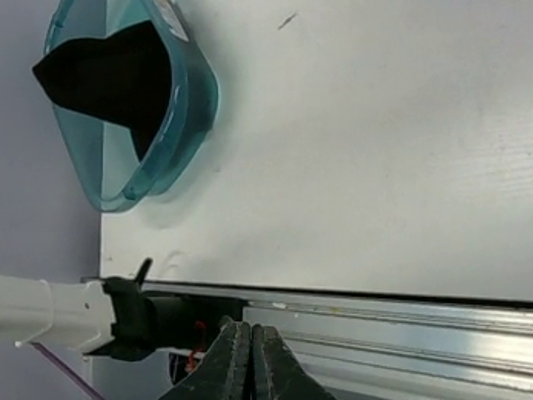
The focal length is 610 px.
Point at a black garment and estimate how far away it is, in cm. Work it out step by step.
Location: (117, 77)
Endpoints: (86, 115), (147, 22)
Apparent size = sqrt((147 - 86)^2 + (115 - 22)^2) = 111 px
Actual size: about 14.0 cm
Distance from the camera = focal length * actual size / apparent size = 610 * 14.0 / 111 = 76.9 cm
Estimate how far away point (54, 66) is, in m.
0.706
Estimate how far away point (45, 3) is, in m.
0.948
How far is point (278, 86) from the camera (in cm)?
65.9
